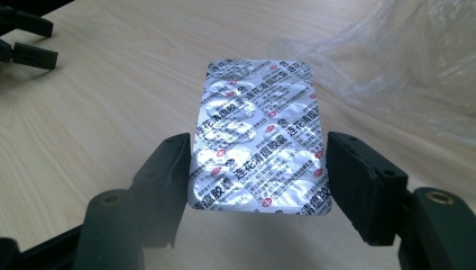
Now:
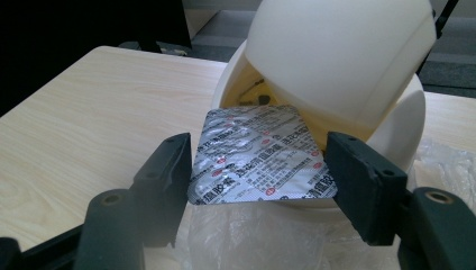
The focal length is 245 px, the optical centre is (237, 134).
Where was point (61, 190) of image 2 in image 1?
[182, 33]
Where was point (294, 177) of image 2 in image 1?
moved
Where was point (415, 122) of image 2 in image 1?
out of view
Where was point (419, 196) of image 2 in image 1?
on the gripper
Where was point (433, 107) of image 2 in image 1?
out of view
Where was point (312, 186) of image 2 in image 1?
moved
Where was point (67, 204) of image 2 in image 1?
[190, 44]
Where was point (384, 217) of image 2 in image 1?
on the gripper
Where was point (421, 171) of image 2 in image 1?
out of view
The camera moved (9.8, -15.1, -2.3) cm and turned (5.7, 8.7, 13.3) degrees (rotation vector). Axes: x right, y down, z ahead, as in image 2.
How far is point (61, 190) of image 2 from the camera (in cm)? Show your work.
Same point in image 1: (182, 33)
Lens distortion: small
With the camera's turn undone = (182, 33) rotated by (-5.7, -8.7, -13.3) degrees = (124, 76)
Parallax in y = 76 − 190 = -114 px
Pixels from centre = 76 − 134 = -58 px
Depth = (focal length × move down − pixels from centre × move ahead) ÷ parallax = (245 × (-15.1) − (-58) × (-2.3)) ÷ (-114) = (-3699.5 − 133.4) ÷ (-114) = -3832.9 ÷ (-114) = 33.6 cm
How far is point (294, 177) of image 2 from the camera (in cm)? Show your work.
Same point in image 1: it moved, so can't triangulate
Estimated depth ≈ 8.9 cm
